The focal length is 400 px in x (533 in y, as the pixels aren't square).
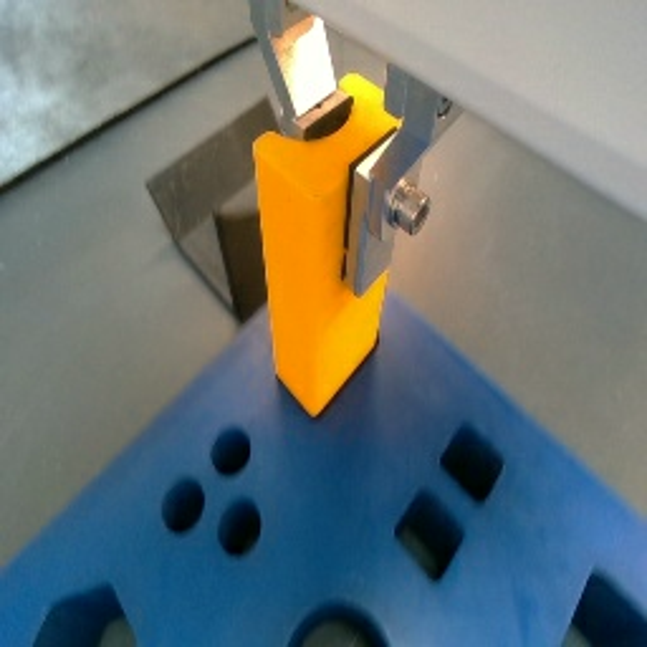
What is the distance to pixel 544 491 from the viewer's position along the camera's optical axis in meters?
0.170

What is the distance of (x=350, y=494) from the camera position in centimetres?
17.2

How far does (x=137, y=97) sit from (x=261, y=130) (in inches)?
6.11

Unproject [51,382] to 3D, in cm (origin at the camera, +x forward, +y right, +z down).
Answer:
(25.6, -17.3, 2.8)

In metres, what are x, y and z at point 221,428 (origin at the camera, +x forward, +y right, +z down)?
(0.187, -0.045, 0.036)

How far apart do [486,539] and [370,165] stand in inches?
4.89

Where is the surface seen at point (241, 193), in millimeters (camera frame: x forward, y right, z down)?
(328, -62, -83)

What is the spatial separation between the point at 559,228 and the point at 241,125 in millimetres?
263

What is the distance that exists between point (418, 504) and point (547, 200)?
0.811 ft

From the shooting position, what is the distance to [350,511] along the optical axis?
168mm

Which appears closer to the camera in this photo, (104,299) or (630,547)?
(630,547)

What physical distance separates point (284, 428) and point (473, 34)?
147 mm

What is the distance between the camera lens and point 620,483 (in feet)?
0.725

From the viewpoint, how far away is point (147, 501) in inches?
6.76

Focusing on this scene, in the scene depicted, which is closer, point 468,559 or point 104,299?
point 468,559

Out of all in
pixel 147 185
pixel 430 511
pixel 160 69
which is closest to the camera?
pixel 430 511

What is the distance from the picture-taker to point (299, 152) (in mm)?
121

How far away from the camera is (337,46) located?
0.446 metres

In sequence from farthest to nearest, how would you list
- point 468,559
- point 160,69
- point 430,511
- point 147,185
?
point 160,69 → point 147,185 → point 430,511 → point 468,559

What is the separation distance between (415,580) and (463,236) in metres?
0.214

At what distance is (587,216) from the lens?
0.317 m

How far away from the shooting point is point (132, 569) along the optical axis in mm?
159
